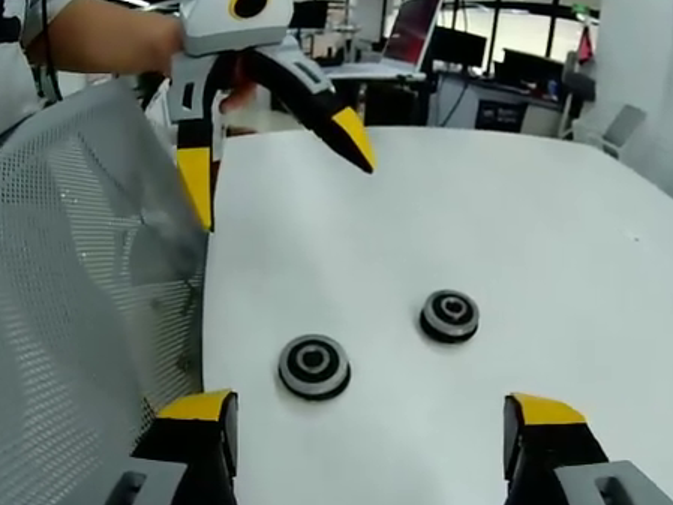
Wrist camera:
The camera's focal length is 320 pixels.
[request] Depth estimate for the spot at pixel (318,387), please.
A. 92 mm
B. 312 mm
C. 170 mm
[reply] C
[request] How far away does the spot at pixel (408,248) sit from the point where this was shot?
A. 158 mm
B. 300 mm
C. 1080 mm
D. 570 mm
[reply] B
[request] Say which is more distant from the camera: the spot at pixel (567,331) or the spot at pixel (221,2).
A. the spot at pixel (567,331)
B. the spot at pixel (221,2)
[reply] A
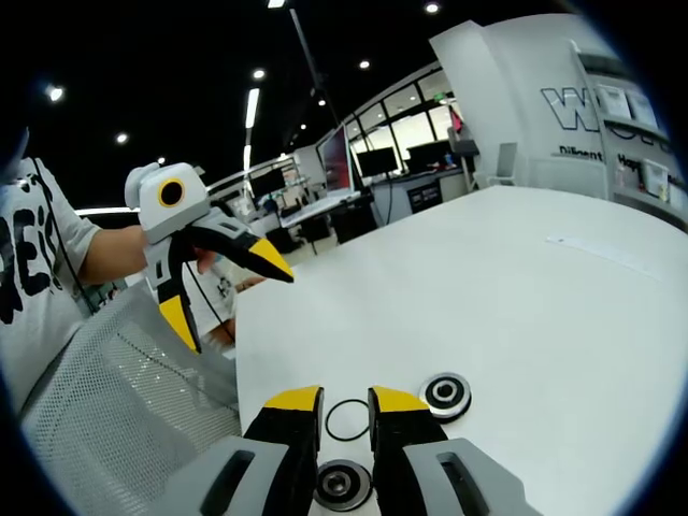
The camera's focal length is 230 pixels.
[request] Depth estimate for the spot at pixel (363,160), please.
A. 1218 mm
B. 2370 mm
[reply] B
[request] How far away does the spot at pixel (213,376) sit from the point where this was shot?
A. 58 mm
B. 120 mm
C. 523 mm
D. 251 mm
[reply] D
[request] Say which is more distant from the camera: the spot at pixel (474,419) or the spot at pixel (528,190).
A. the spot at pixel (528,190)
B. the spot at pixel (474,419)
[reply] A
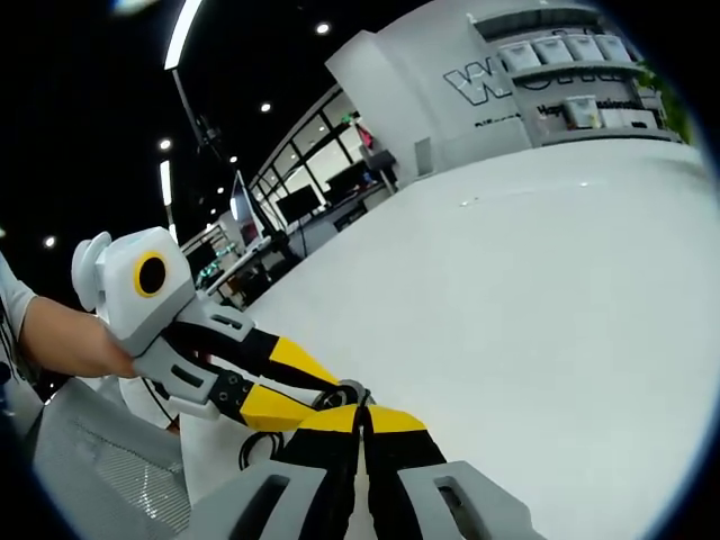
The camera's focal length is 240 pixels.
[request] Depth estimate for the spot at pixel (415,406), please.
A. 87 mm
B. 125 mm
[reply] B
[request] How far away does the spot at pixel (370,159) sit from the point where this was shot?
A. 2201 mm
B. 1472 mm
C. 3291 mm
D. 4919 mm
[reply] A
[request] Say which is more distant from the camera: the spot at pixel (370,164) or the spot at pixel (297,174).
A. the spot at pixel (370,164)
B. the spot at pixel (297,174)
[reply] B
